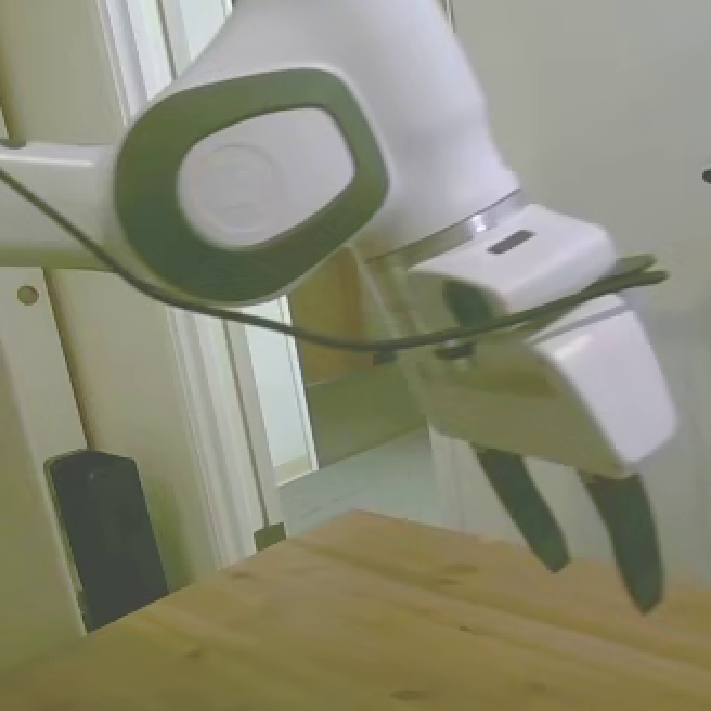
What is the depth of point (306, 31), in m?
0.360
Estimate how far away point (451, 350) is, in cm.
42.9
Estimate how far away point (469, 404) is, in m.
0.476
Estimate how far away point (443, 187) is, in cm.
38.9
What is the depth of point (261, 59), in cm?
35.6
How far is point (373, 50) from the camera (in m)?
0.367
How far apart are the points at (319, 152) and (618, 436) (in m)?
0.173
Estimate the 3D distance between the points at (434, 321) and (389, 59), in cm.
11.6
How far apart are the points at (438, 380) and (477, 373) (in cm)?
4.6
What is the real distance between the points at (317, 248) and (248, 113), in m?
0.058
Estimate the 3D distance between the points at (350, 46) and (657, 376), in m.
0.194
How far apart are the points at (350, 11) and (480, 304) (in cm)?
13.5
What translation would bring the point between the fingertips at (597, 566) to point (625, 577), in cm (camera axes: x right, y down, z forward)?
0.8, -0.3, -4.8
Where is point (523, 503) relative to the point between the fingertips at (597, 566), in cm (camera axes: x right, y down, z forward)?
-4.2, -3.5, 1.9
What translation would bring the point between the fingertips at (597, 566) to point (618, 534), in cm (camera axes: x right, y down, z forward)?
0.2, -2.8, -6.5
